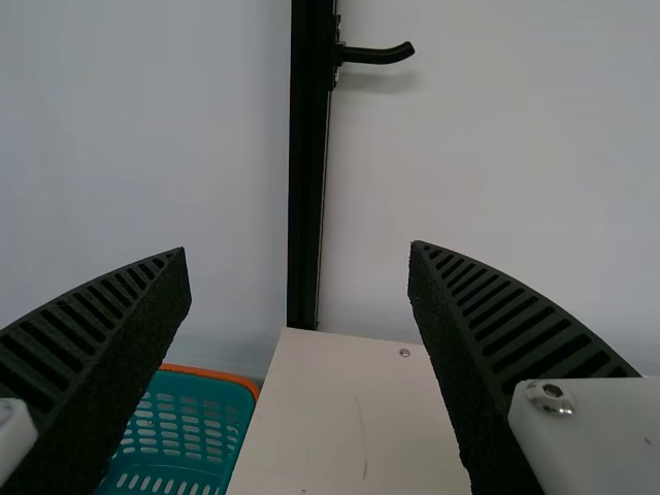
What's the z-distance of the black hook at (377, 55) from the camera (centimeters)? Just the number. 40.5
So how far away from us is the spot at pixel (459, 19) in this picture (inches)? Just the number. 16.1
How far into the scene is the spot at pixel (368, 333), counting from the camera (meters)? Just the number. 0.616
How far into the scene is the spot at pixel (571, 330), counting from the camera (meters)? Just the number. 0.082
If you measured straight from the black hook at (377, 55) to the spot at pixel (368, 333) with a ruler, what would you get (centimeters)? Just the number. 39.2
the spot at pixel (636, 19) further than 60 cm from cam nope
